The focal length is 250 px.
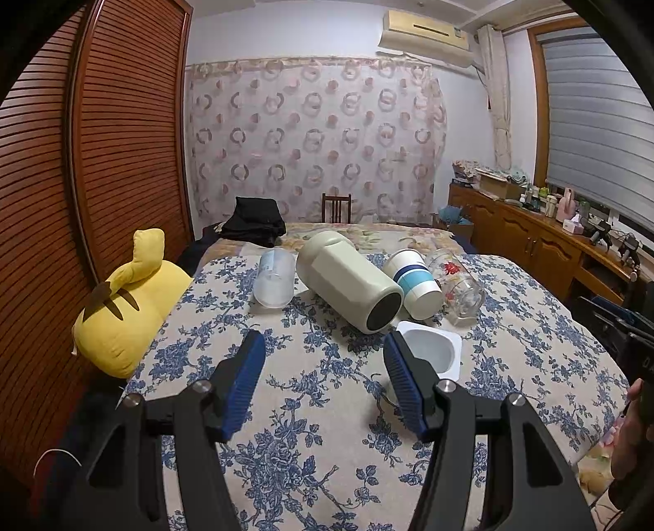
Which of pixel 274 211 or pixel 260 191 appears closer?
pixel 274 211

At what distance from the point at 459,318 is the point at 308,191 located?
1930 mm

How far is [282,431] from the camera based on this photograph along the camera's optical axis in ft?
0.58

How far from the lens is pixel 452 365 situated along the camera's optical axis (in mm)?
173

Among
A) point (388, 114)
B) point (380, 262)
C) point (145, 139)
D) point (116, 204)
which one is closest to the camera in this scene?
point (380, 262)

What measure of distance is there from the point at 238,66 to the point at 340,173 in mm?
1327

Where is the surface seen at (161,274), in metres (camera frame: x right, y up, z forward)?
(-0.440, -0.022, 0.569)

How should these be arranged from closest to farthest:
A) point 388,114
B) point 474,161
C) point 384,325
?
point 384,325
point 388,114
point 474,161

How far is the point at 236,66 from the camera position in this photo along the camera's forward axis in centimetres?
153.5

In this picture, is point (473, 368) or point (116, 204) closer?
point (473, 368)

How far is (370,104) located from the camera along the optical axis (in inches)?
70.03

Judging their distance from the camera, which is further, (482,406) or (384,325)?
(384,325)

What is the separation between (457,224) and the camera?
1.77m

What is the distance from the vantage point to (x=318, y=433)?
0.18 meters

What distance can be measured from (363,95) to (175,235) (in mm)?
1766

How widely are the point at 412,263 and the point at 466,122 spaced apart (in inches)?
91.61

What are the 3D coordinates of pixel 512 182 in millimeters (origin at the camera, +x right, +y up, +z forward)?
(1337, 608, 1396)

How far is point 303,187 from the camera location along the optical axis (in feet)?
6.78

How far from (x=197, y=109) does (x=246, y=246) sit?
153.1 centimetres

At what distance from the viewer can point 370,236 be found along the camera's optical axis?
1362mm

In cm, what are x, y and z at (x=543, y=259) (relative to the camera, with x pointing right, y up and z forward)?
(124.6, 4.6, 106.6)

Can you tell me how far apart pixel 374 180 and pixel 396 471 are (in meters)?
2.16

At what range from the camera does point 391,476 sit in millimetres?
139
